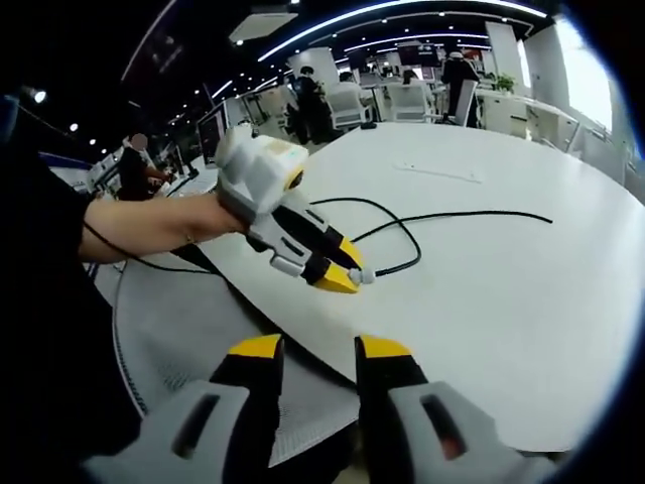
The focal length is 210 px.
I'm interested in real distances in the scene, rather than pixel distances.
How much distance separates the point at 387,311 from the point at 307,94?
373.5cm

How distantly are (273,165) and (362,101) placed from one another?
2.868m

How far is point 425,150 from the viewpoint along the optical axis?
0.677 metres

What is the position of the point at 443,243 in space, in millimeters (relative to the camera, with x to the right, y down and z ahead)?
(234, -2, 364)

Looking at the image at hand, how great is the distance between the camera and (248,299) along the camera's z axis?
1.369 feet

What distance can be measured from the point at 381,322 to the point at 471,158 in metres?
0.646

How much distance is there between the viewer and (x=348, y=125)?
2.532 m

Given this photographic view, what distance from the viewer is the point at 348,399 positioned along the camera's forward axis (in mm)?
208

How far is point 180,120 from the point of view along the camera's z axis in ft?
11.649

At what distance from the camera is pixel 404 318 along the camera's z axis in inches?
11.44

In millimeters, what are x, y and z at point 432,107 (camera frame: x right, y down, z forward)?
(1245, -1553, 1801)

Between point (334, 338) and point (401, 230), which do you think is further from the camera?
point (401, 230)

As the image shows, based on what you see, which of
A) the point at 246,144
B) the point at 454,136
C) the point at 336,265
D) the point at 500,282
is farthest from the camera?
the point at 454,136

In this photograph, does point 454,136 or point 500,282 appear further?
point 454,136

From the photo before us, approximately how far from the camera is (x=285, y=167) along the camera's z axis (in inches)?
6.37

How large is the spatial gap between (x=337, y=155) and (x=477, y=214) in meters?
0.637

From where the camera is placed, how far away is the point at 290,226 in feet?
0.792
